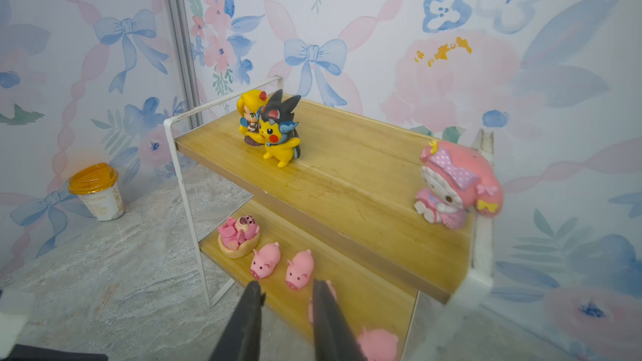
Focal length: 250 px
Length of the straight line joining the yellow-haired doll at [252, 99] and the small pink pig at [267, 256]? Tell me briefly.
approx 8 inches
